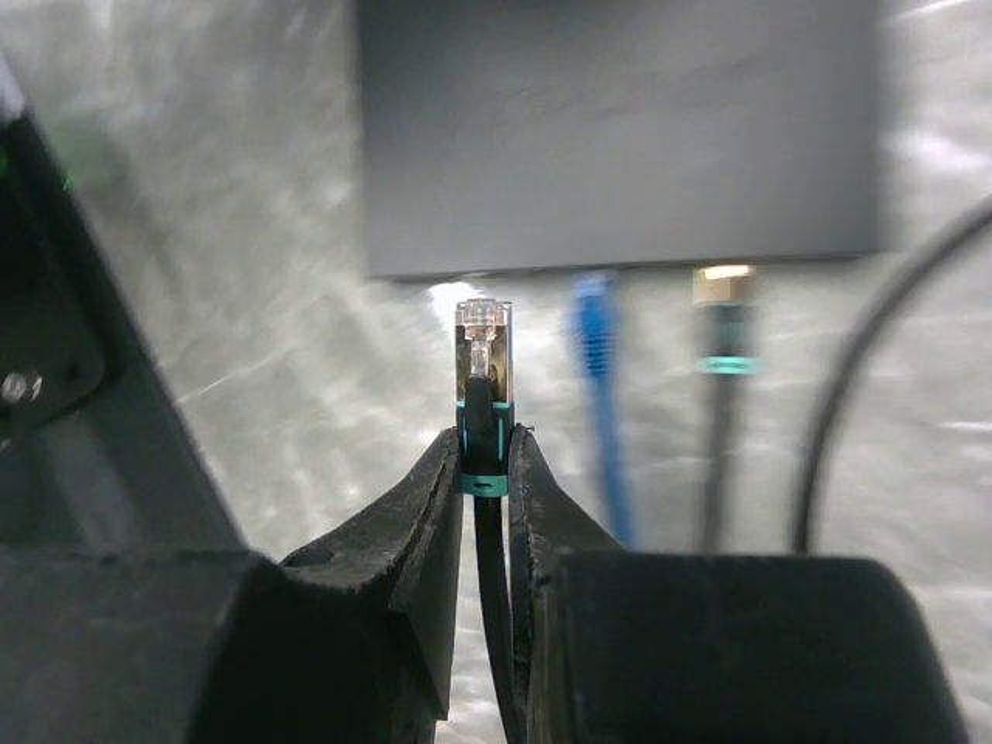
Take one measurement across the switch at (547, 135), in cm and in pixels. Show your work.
Physical span ~ 17.3 cm
Edges: (363, 141), (877, 127)
Span in the image = sqrt((877 - 363)**2 + (141 - 127)**2) = 514 px
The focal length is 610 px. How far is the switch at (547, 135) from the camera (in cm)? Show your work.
Depth = focal length * physical span / span in the image = 610 * 17.3 / 514 = 20.5 cm
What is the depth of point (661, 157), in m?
0.204
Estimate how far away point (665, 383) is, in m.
0.209
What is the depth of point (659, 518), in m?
0.213
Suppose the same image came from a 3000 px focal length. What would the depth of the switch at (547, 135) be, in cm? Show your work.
Depth = focal length * physical span / span in the image = 3000 * 17.3 / 514 = 101.0 cm
